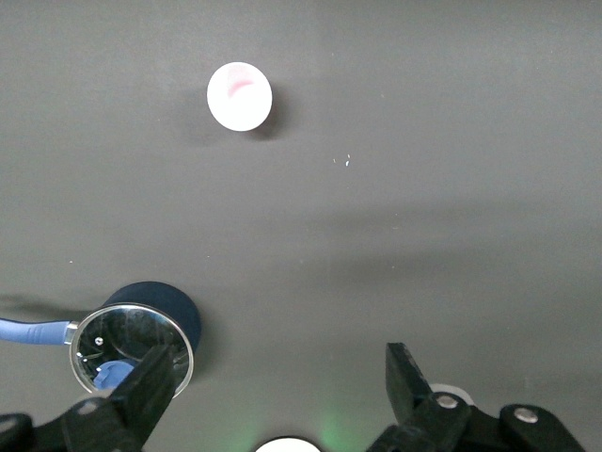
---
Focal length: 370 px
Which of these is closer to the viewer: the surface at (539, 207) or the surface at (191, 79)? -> the surface at (191, 79)
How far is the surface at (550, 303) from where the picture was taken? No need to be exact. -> Estimated at 619mm.
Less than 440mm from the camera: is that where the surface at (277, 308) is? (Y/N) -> N
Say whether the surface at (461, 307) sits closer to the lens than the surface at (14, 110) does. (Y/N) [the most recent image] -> N
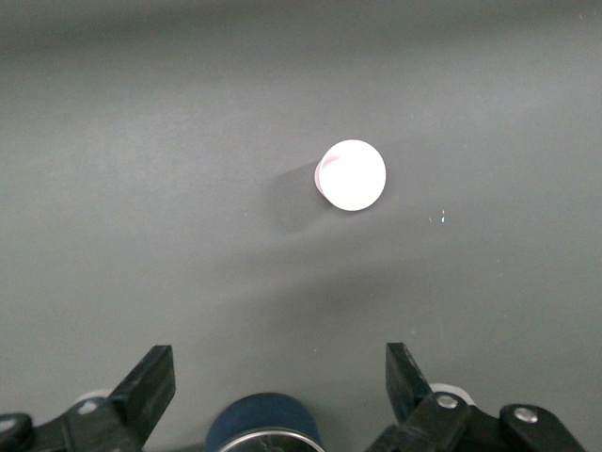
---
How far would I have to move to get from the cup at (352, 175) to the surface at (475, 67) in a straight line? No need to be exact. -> roughly 253mm
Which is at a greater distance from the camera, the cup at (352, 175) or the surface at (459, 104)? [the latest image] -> the surface at (459, 104)
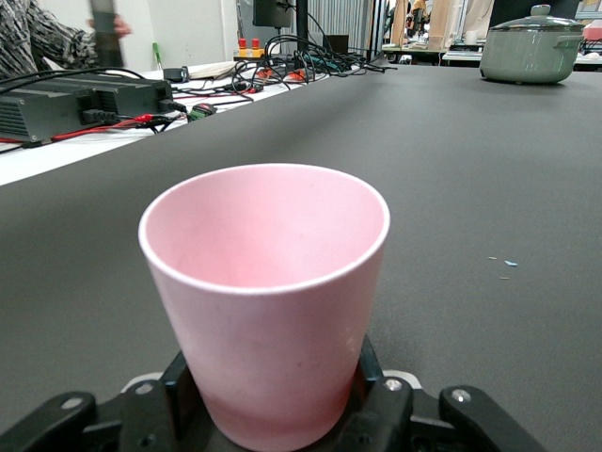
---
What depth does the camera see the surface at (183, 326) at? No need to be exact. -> 95mm, roughly.
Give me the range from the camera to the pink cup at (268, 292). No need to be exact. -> Around 79mm.
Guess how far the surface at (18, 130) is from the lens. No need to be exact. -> Roughly 467mm from the viewpoint.
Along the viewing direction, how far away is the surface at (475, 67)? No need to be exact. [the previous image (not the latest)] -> Maybe 488mm.
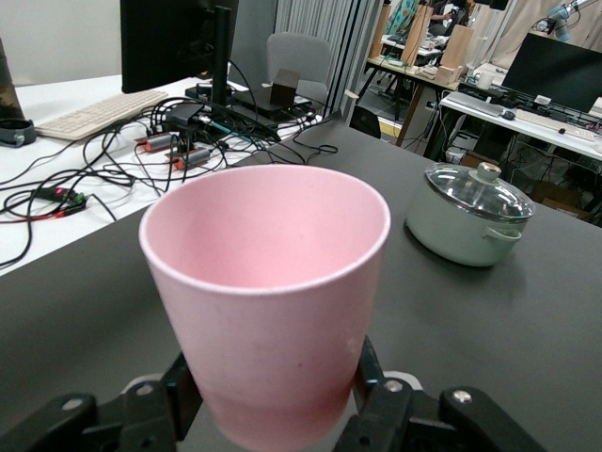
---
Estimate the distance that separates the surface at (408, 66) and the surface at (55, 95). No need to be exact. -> It comes to 2251mm.
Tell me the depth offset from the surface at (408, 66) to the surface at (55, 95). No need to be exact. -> Close to -1506mm.
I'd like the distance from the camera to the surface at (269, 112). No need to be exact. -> 1175mm or so.
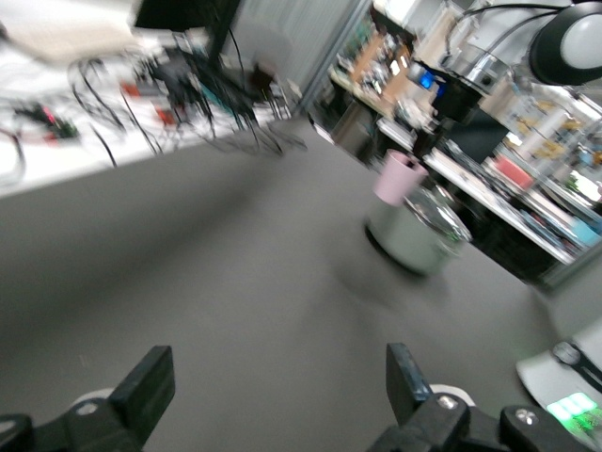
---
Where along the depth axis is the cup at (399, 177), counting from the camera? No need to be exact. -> The depth is 649mm.
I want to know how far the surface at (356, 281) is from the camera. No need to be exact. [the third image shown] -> Depth: 90mm.
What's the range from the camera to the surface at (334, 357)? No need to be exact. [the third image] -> It's 102mm away.
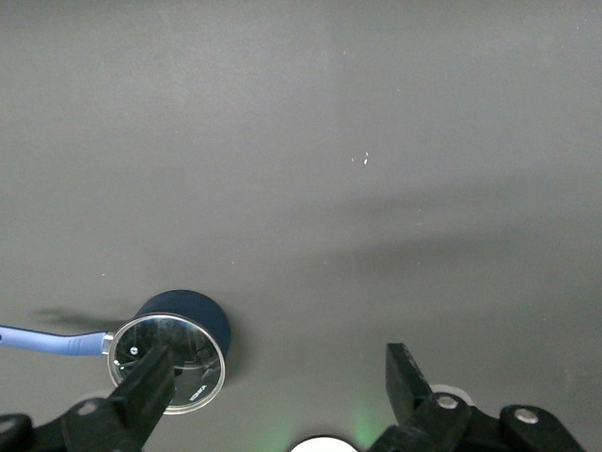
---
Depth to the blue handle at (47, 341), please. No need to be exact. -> The blue handle at (47, 341) sits about 515mm away.
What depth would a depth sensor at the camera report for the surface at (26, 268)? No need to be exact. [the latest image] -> The surface at (26, 268) sits about 576mm away.
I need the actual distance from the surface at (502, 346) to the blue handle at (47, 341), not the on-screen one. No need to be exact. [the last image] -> The distance is about 715mm.
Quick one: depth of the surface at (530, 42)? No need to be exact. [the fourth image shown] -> I'd say 2207mm.
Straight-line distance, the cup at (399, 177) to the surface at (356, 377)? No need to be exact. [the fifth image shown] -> My estimate is 344mm.
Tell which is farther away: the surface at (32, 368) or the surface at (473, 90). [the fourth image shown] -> The surface at (473, 90) is more distant.
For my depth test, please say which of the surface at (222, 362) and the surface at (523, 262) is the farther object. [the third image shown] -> The surface at (523, 262) is more distant.
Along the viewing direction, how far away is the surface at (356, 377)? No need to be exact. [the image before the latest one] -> Maybe 566mm.
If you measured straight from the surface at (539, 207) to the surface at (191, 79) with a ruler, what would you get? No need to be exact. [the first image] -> About 555mm, straight-line.
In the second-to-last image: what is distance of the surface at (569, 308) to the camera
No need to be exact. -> Roughly 1283mm.
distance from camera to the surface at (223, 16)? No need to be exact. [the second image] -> The depth is 432mm.
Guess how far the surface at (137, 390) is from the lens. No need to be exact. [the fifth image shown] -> 118mm, roughly.
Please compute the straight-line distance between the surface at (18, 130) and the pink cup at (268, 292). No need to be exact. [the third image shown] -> Somewhere around 549mm.
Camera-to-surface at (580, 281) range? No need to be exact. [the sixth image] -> Roughly 584mm.
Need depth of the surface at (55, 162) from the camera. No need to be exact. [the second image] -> That's 422mm.
